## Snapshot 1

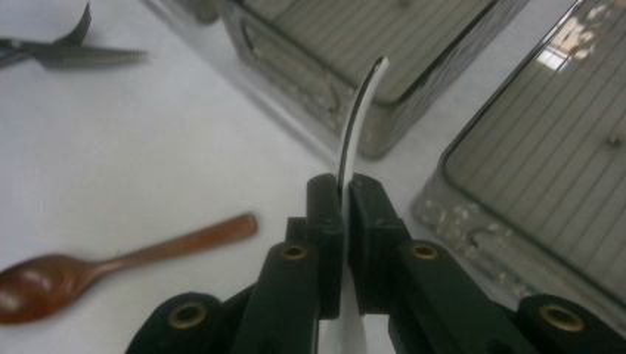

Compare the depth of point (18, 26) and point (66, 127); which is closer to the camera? Point (66, 127)
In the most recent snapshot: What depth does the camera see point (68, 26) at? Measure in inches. 11.6 inches
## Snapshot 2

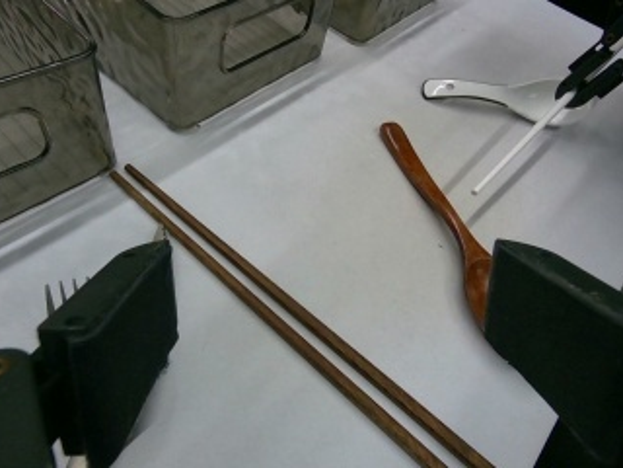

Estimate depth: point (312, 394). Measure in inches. 7.7 inches
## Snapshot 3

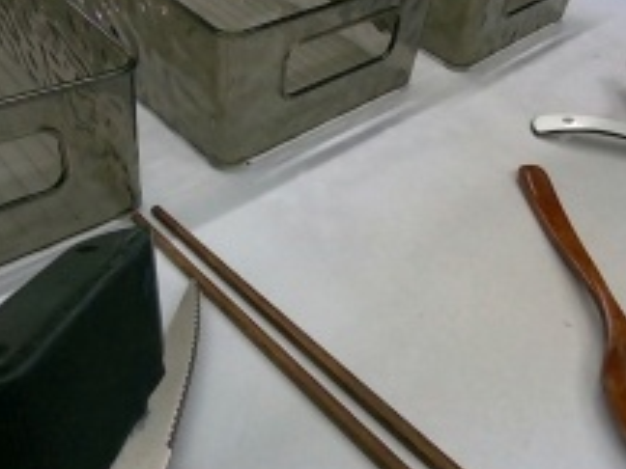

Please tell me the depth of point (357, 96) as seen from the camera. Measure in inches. 14.0 inches
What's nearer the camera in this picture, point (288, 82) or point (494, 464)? Point (494, 464)
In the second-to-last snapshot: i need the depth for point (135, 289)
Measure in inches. 3.0 inches
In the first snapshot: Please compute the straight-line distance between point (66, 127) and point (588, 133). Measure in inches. 15.4 inches
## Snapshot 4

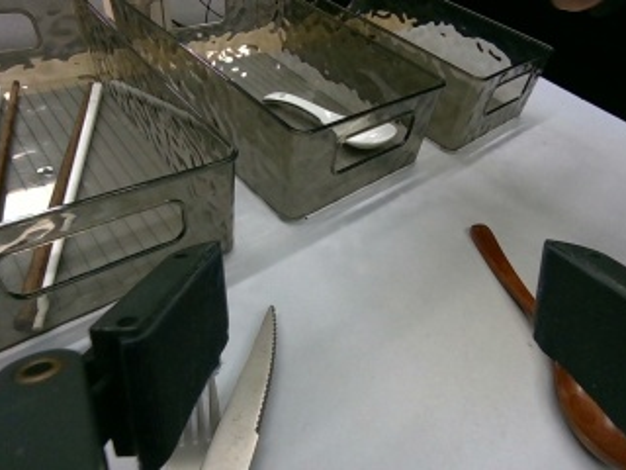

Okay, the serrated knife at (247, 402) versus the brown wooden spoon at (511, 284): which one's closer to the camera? The serrated knife
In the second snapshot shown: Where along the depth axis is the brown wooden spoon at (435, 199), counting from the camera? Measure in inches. 10.6 inches
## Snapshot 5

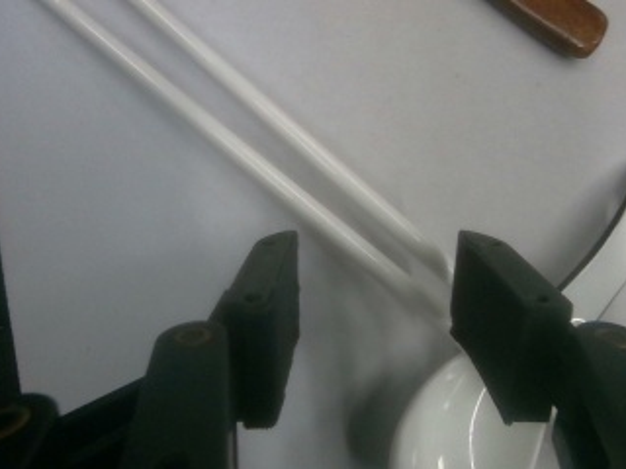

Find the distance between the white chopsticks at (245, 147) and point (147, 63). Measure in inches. 1.3 inches
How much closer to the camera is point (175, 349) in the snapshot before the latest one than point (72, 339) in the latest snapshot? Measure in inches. 1.6 inches
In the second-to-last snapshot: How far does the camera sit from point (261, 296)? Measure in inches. 10.2 inches
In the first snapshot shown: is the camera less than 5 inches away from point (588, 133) No
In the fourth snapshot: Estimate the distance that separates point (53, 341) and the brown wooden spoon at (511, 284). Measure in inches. 10.8 inches
